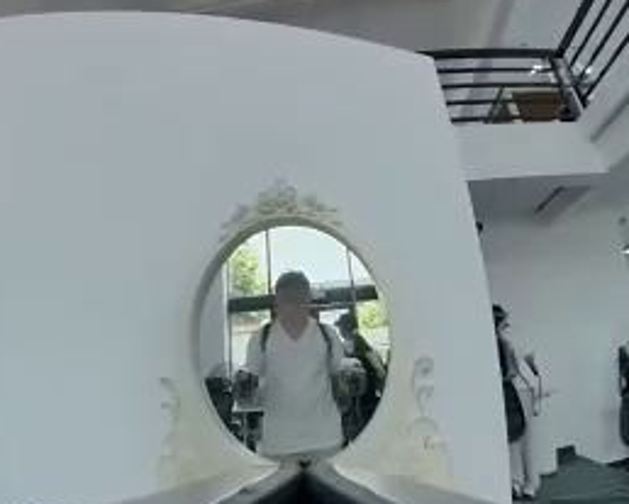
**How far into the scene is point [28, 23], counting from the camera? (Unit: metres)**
It's 1.31 m away.

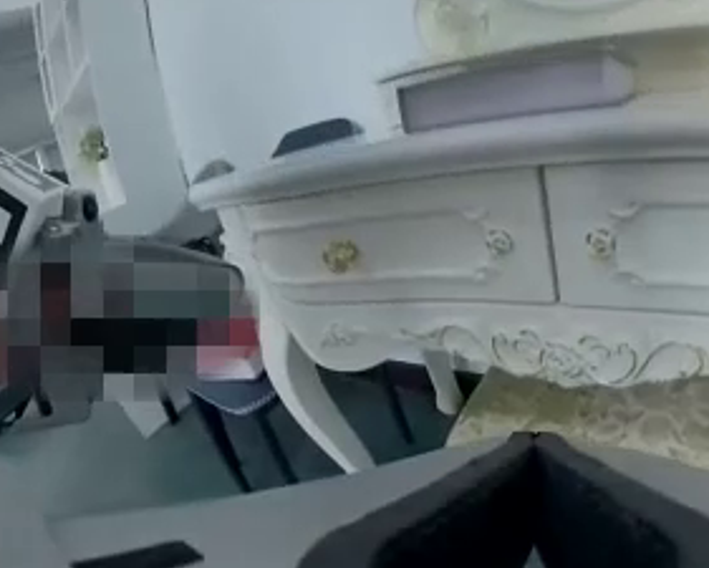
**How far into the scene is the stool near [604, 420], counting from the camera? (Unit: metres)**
It's 0.36 m away.

